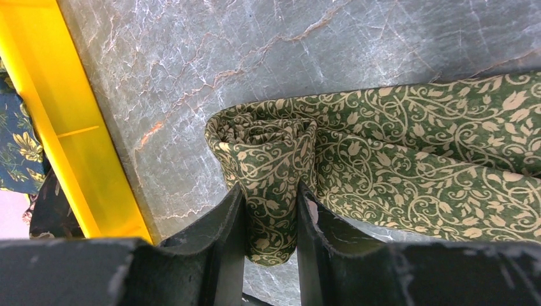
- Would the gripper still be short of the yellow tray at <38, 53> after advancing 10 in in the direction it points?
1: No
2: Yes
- 1
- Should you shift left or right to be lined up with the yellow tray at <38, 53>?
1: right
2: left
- 2
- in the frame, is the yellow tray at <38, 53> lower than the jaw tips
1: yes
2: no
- 2
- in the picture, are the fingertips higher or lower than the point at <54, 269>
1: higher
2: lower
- 1
